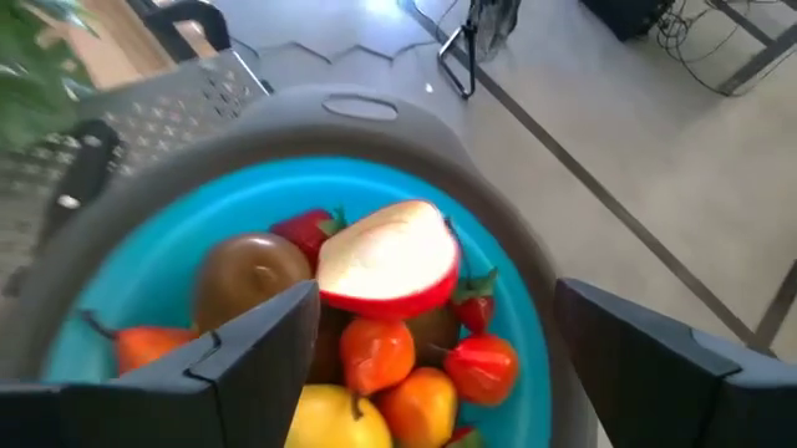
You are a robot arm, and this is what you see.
Does the small red fruit at column 480, row 362 surpass 2.4 inches in width?
A) Yes B) No
B
Looking at this photo, what's the depth of the small red fruit at column 480, row 362?
A) 3 inches B) 1 inch C) 2 inches D) 6 inches
D
Need depth of the strawberry at column 475, row 304 from the camera.
A) 7 inches B) 5 inches
A
Q: distance between the strawberry at column 475, row 304 and the small red fruit at column 480, row 362?
A) 2 inches B) 1 inch C) 10 inches D) 5 inches
B
Estimate the distance from the camera to the potted leafy plant.
A) 9 inches B) 14 inches C) 22 inches D) 36 inches
A
